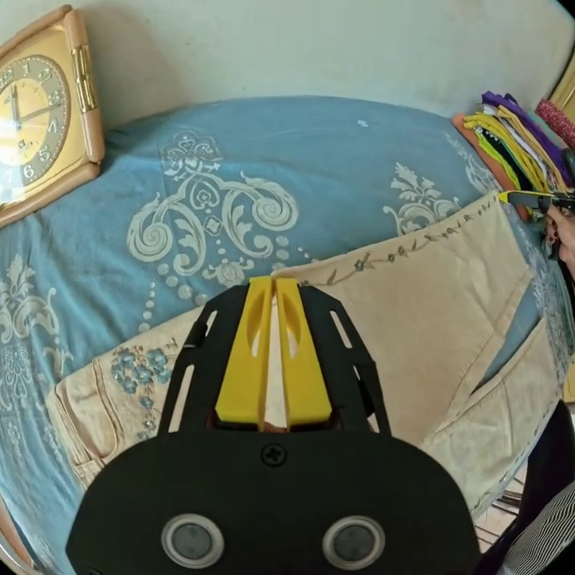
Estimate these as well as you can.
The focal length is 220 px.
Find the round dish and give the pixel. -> Can't see any round dish
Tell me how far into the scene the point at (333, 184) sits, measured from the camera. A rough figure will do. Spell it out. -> Fourteen inches
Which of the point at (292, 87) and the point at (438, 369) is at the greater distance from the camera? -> The point at (292, 87)
